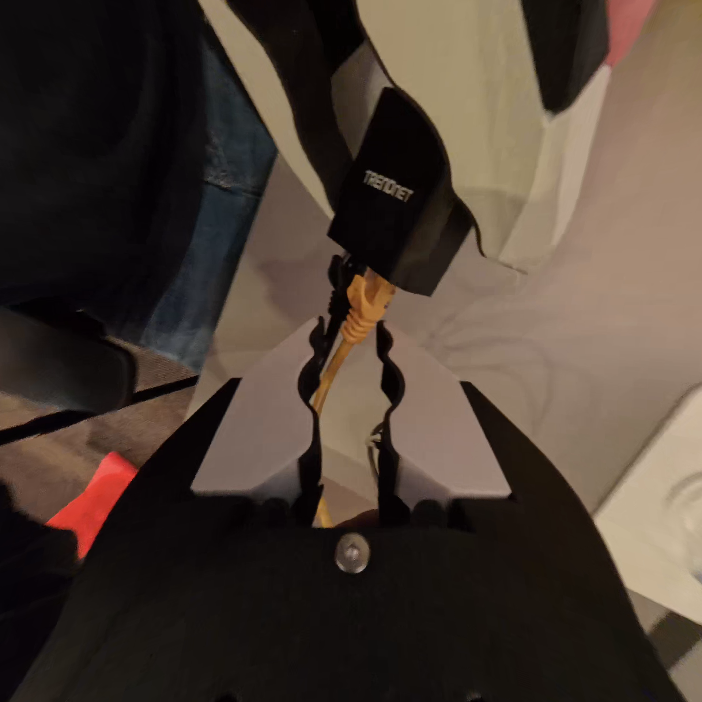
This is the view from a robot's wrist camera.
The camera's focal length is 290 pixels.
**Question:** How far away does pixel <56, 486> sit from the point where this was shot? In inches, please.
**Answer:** 53.6

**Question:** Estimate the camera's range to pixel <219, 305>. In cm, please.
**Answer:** 36.1

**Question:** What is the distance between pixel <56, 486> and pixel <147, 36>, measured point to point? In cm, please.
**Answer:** 185.9

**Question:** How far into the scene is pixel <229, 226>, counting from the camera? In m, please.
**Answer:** 0.331

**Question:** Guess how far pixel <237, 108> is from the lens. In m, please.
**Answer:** 0.296

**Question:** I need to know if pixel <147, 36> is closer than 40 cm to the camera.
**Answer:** yes

